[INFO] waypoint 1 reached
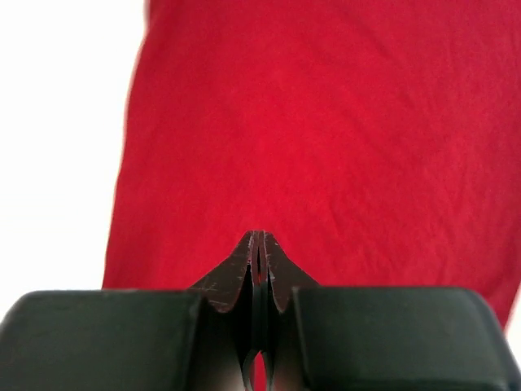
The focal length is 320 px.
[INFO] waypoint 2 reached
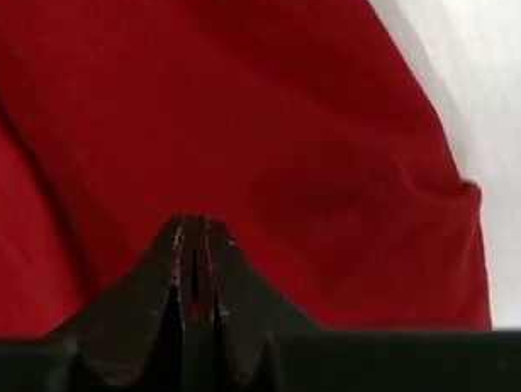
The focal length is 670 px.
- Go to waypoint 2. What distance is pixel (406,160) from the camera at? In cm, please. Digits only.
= 18.1
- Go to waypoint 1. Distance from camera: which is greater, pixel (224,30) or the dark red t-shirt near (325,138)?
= dark red t-shirt near (325,138)
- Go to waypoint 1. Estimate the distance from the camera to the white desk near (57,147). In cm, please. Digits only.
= 23.0
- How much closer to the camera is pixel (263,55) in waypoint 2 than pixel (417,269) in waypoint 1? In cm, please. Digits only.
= 18.0
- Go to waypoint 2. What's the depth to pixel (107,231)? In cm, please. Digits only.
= 20.1
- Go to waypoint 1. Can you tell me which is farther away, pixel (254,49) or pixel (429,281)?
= pixel (429,281)
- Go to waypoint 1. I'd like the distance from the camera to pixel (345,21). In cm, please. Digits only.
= 27.5
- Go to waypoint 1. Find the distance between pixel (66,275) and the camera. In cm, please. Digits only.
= 24.5
